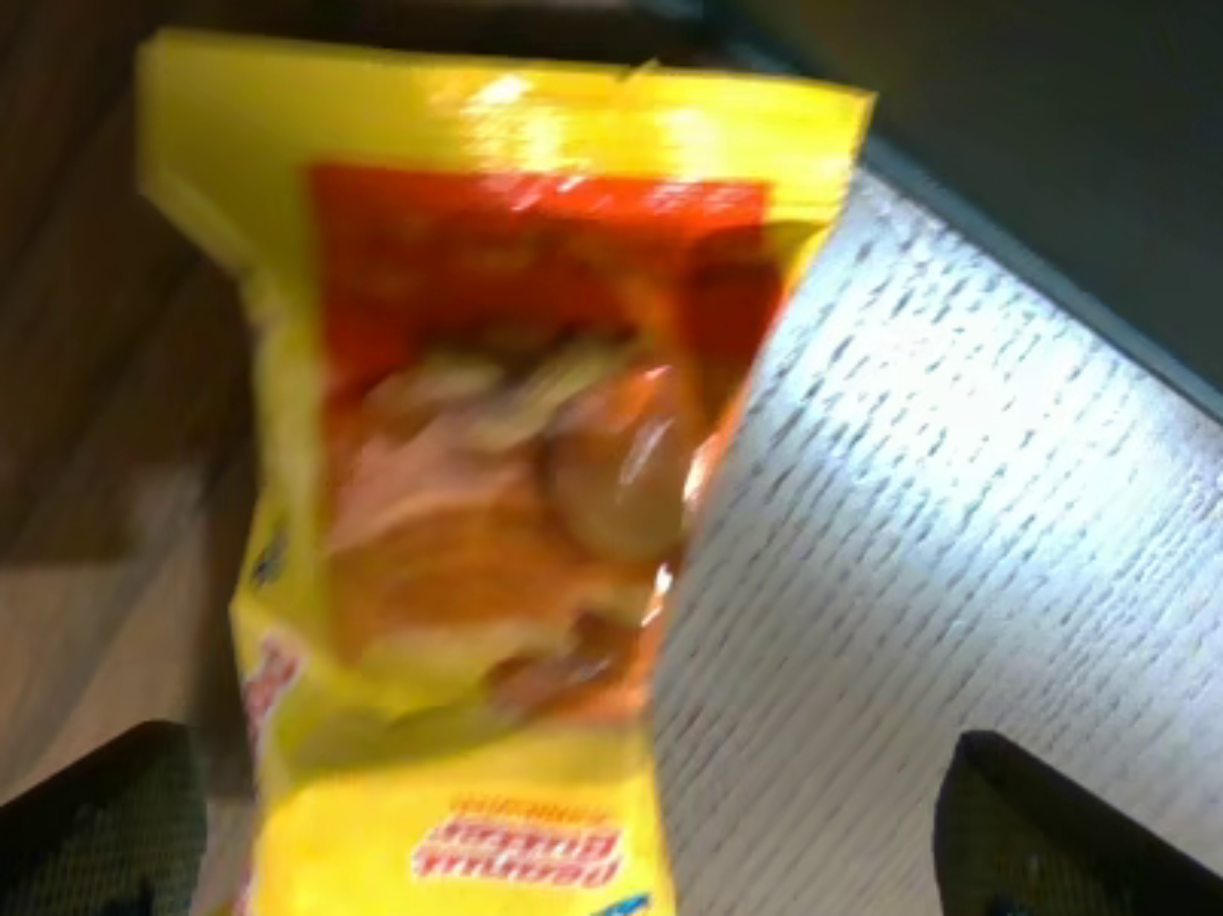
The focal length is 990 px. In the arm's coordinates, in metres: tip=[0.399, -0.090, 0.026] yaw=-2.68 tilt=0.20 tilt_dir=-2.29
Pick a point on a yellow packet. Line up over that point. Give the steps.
Yellow packet: pixel (518, 232)
Spot straight below the gripper: (549, 752)
Error right in the picture ≈ -0.002 m
Error up in the picture ≈ 0.050 m
Picture right, in the arm's axes = (cos(yaw), sin(yaw)) = (cos(-2.68), sin(-2.68)) = (-0.895, -0.445)
Picture up, in the arm's axes = (-sin(yaw), cos(yaw)) = (0.445, -0.895)
Move = error right × picture right + error up × picture up = -0.002 × (-0.895, -0.445) + 0.050 × (0.445, -0.895) = (0.024, -0.044) m
Goal = tip + move = (0.399, -0.090) + (0.024, -0.044) = (0.423, -0.134) m
Length of the move = √(0.024² + (-0.044)²) = 0.050 m
Lined up before moving (within 0.02 m)? 0.050 ≥ 0.02, so no
